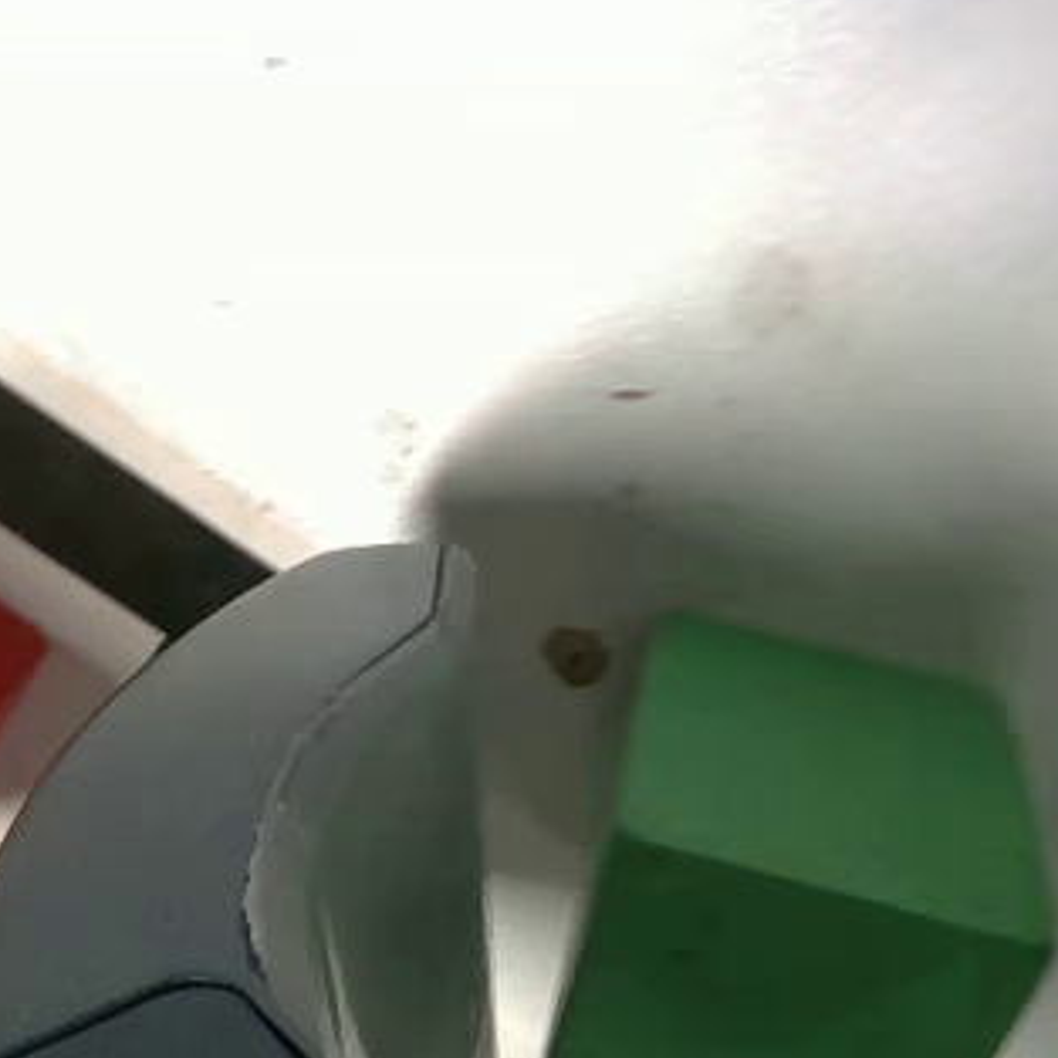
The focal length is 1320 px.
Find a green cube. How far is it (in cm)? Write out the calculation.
Position in the image: (823, 917)
Edges: (608, 841), (1048, 948)
Span in pixels = √((1048 - 608)² + (948 - 841)²) = 453 px
True span ≈ 3.8 cm
Depth = focal length · true span / span in pixels = 1320 · 3.8 / 453 = 11.1 cm
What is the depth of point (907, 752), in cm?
13.2
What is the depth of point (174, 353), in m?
0.143
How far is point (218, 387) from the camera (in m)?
0.145
